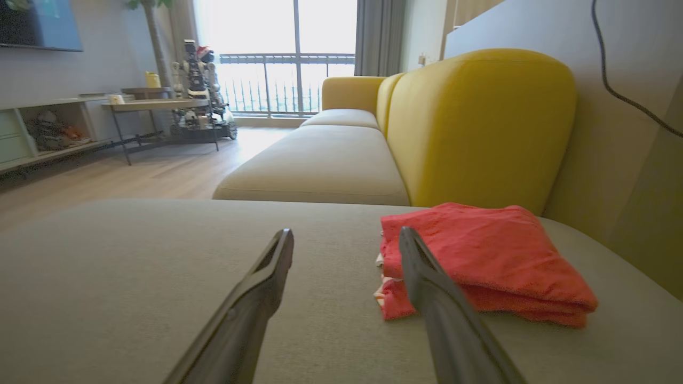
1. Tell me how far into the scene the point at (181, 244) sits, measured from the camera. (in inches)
It's 14.8 in away.
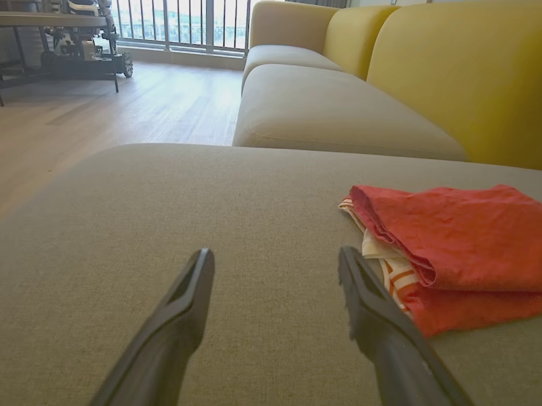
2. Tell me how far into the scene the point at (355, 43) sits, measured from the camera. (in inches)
It's 73.7 in away.
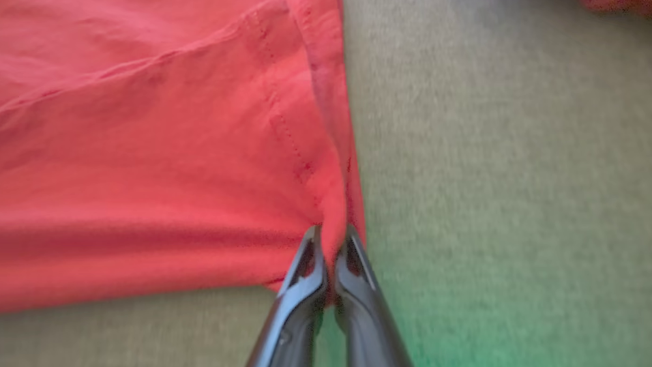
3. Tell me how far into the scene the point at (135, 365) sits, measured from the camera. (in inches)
It's 3.9 in away.
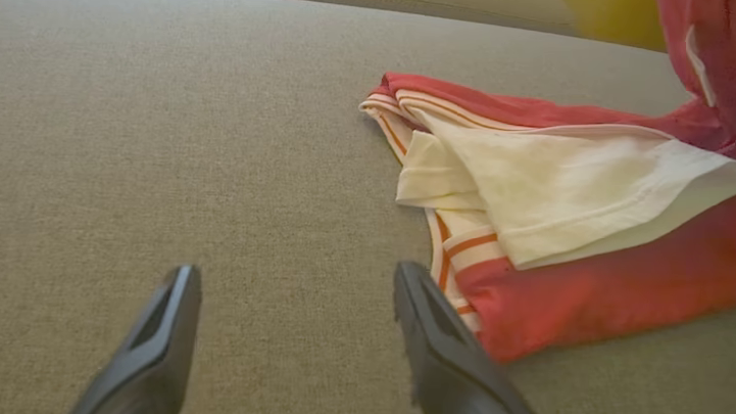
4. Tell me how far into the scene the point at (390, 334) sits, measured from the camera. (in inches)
It's 8.0 in away.
